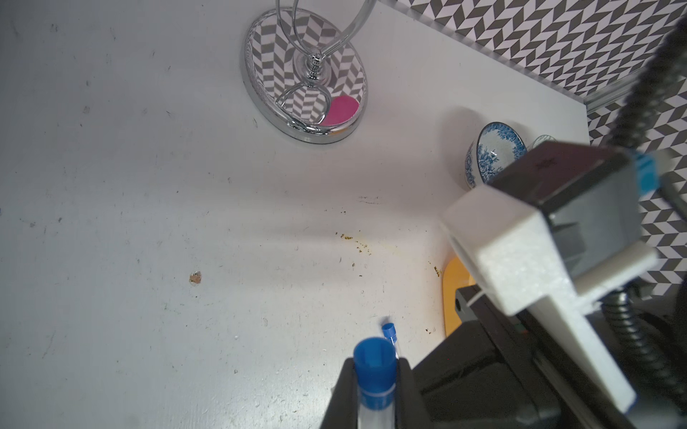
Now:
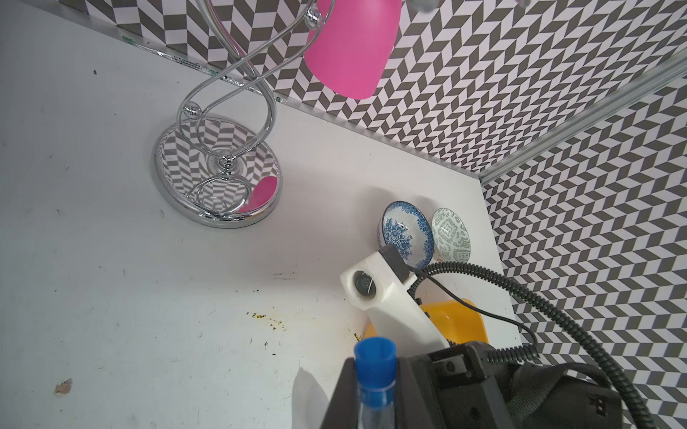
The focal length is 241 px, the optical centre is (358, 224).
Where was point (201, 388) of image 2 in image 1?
[300, 296]
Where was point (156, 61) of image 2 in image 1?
out of view
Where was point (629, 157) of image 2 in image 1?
out of view
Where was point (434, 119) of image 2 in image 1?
[554, 13]
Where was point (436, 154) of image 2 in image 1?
[535, 69]
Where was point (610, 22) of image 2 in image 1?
out of view
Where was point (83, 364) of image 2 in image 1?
[206, 260]
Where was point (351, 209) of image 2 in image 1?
[436, 132]
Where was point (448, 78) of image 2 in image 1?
out of view
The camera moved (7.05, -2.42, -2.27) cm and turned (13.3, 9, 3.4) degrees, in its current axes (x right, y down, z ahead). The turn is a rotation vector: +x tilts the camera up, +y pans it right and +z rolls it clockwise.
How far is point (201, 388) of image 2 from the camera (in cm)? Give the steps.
Match in image 1: (300, 296)
Lens distortion: small, but non-square pixels can throw off triangulation
Depth ≈ 25.7 cm
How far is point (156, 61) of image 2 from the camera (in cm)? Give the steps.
Match in image 1: out of view, so can't triangulate
Depth ≈ 34.5 cm
